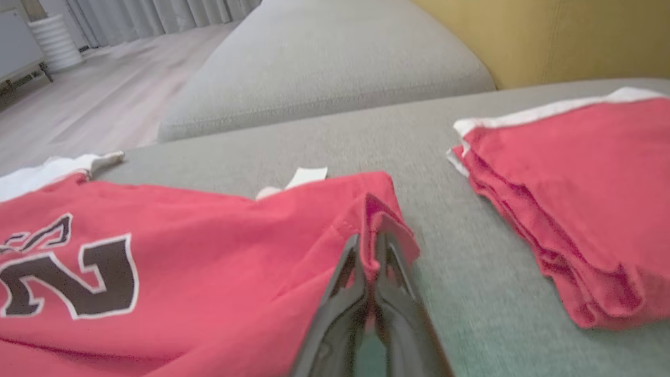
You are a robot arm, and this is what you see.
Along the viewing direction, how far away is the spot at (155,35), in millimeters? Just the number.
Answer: 3443
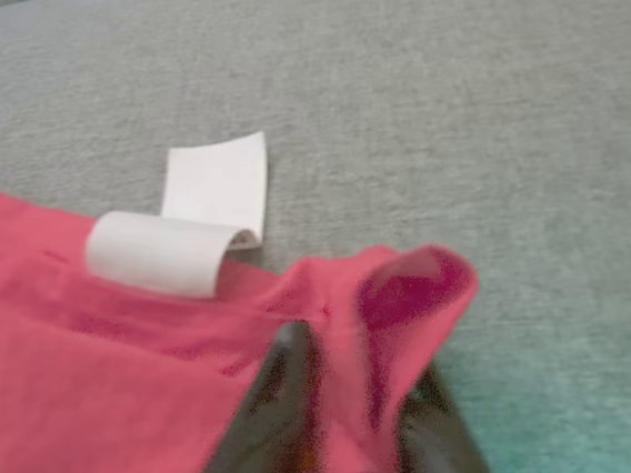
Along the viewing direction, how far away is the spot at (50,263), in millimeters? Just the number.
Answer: 116
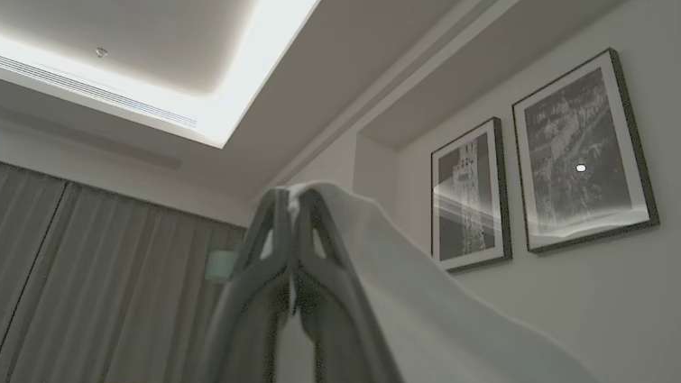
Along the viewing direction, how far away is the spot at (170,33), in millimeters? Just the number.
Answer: 2441
